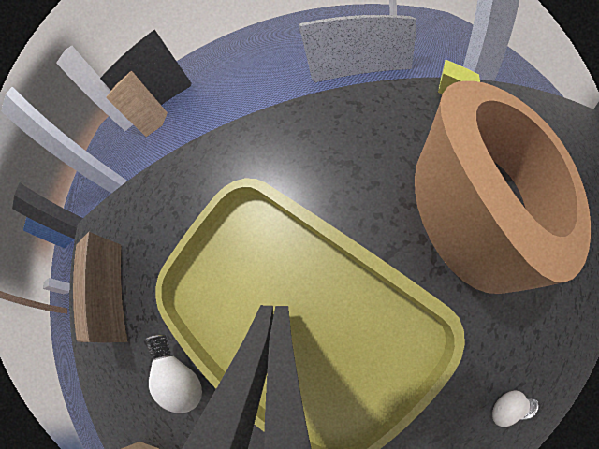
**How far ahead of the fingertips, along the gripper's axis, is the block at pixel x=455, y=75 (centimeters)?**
It's 4.6 cm.

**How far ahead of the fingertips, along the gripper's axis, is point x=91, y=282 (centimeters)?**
It's 0.9 cm.

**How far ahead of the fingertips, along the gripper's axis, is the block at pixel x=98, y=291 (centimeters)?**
It's 1.2 cm.

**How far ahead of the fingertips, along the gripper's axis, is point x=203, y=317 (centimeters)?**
It's 1.2 cm.

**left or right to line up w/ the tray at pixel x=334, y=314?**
My answer: right.

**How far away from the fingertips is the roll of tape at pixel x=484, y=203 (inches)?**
Estimated at 3.7 in.

